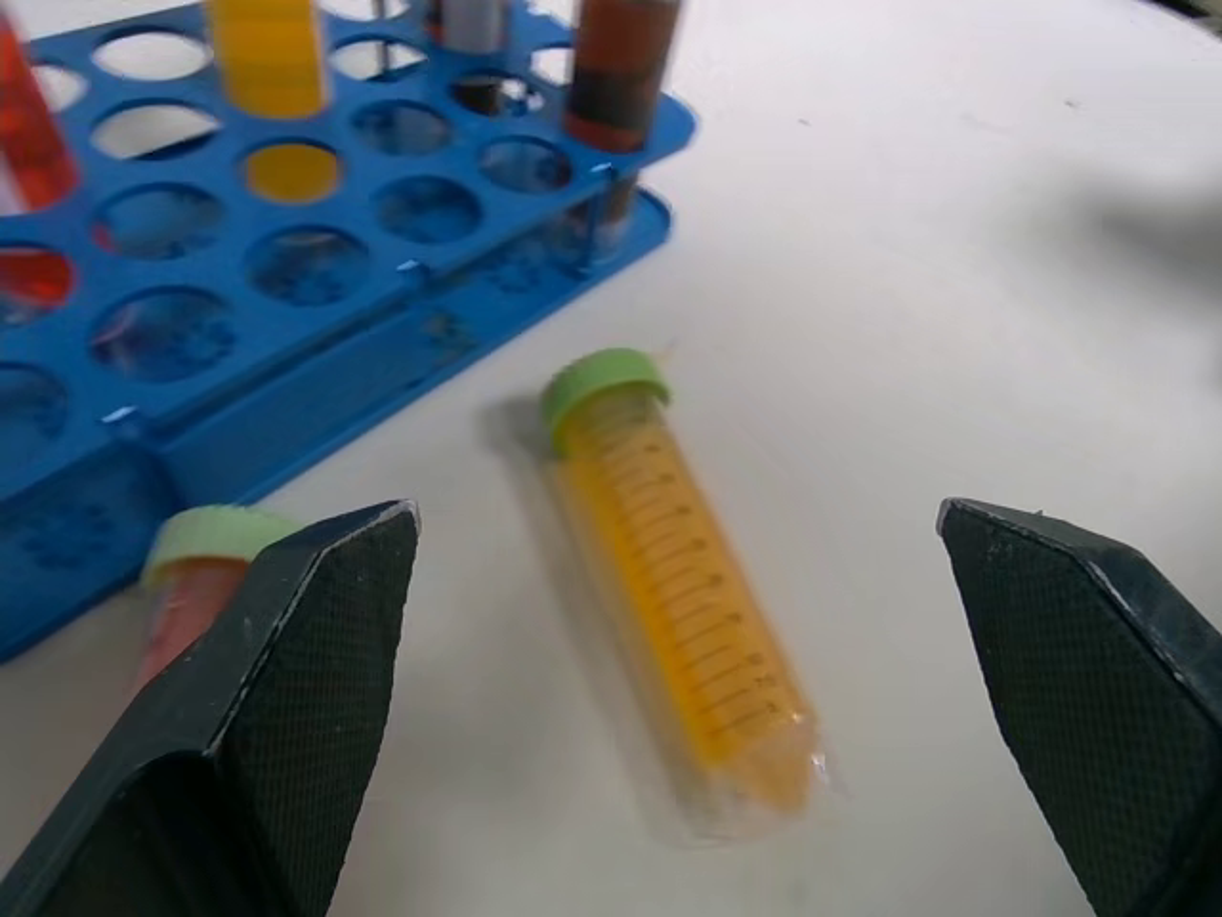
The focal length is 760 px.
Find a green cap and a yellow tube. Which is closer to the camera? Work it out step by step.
Green cap: at (617, 367), depth ≈ 19.9 cm
Yellow tube: at (732, 705), depth ≈ 15.8 cm
Depths: 15.8 < 19.9
Closer: yellow tube
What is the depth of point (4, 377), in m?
0.156
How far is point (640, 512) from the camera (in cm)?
18.1
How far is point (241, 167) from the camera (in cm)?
19.7
